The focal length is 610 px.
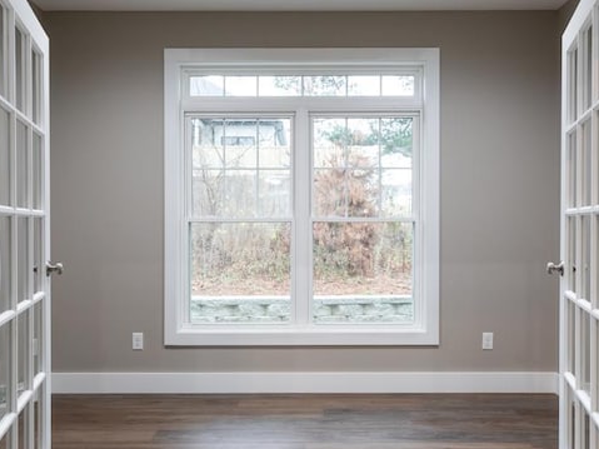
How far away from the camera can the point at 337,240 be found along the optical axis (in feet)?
14.1

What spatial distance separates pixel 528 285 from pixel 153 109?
2.82 m

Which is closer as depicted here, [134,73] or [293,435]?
[293,435]

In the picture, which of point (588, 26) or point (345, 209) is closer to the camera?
point (588, 26)

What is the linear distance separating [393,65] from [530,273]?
1.70 metres

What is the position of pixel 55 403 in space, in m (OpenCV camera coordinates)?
(-1.58, 1.16, 3.94)

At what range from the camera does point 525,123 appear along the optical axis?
4193 millimetres

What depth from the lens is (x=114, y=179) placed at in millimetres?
4163

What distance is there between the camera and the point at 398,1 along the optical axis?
13.1 ft

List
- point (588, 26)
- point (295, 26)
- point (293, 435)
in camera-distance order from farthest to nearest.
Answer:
point (295, 26)
point (293, 435)
point (588, 26)

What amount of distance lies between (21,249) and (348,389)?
2604mm

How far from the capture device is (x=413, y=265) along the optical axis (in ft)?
14.1

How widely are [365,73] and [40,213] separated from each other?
2.58m

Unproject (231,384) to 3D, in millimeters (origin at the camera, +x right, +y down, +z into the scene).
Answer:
(-461, 1090, 4155)

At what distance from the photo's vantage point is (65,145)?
4152 millimetres

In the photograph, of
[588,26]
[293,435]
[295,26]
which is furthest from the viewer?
[295,26]

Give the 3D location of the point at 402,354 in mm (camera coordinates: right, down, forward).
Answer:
(701, 890, 4188)

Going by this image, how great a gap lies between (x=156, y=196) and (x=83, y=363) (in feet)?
4.08

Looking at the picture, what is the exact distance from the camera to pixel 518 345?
4186mm

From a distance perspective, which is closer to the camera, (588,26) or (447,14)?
(588,26)

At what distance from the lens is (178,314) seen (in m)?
4.19

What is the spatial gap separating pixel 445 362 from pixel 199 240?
190cm

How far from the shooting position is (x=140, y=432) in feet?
11.1
